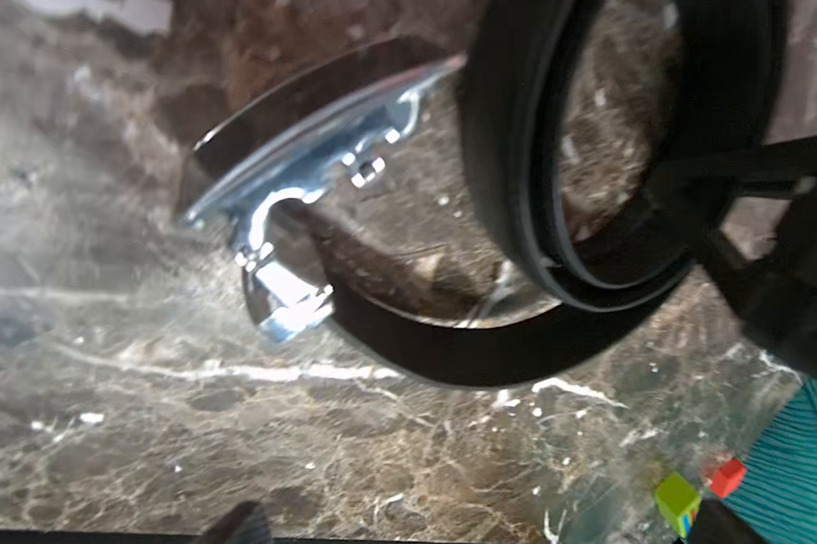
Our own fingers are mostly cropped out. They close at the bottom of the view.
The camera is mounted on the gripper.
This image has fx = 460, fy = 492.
(1) What's the straight-line gap from fingertip to the long black flexible belt (millimeters)? A rough figure will do. Digits only.
Solution: 105
